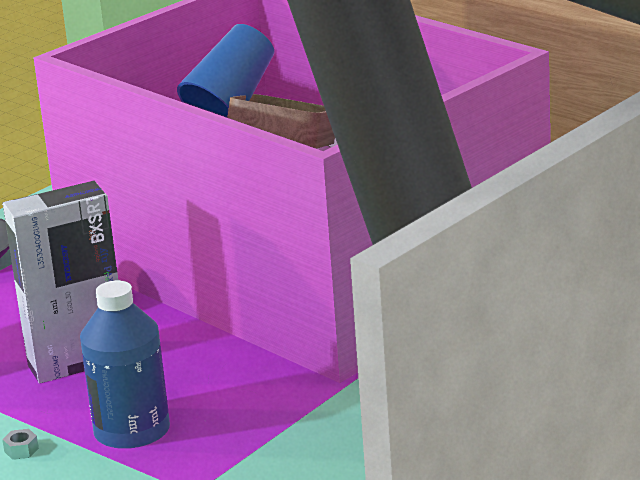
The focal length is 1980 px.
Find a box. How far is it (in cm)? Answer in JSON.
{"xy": [59, 271], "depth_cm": 176.4}
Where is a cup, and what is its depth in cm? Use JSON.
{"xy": [228, 70], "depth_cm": 189.3}
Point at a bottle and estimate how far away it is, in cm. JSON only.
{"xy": [124, 371], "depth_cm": 165.9}
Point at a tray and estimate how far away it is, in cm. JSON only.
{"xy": [284, 119], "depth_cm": 183.8}
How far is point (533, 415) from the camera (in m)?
1.189
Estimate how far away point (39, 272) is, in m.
1.756
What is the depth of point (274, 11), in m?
2.096
